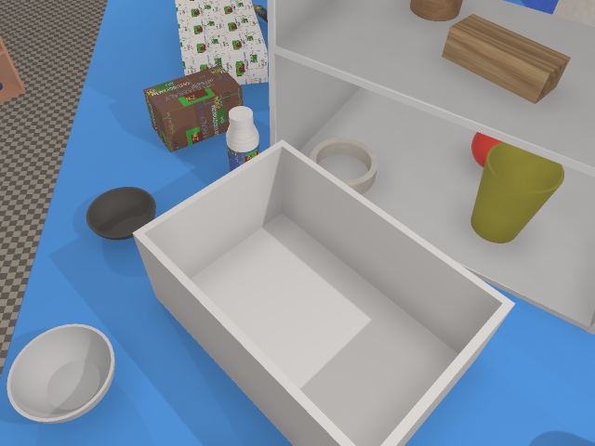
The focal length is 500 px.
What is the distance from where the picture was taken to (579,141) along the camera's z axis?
45.2cm

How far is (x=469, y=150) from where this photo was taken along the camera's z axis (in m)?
0.736

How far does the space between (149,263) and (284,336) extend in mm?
164

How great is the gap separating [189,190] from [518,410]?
0.474 m

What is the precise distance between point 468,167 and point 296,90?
0.901 feet

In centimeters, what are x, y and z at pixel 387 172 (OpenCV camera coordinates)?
(12.7, -7.2, 70.1)

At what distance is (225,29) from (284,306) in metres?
0.513

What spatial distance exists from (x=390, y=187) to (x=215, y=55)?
354 mm

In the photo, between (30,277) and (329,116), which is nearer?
(30,277)

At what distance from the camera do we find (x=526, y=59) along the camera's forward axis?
1.558 feet

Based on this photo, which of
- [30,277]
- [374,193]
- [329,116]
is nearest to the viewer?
[30,277]

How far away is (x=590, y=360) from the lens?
1.756 ft

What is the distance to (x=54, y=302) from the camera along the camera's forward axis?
1.850 feet

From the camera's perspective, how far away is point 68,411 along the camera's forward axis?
1.578ft

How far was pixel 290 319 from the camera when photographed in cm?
55.5

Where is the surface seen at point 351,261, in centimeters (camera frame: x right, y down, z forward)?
(6.5, 4.6, 59.0)

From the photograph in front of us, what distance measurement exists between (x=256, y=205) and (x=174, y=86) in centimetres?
24.6

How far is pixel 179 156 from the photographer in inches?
28.45

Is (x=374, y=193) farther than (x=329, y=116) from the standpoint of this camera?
No

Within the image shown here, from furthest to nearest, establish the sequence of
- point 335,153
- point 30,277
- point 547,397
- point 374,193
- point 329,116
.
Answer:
1. point 329,116
2. point 335,153
3. point 374,193
4. point 30,277
5. point 547,397

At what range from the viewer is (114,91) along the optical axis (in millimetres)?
818

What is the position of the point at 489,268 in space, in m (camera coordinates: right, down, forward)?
(0.233, 0.055, 0.600)

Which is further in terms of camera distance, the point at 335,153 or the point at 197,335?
the point at 335,153
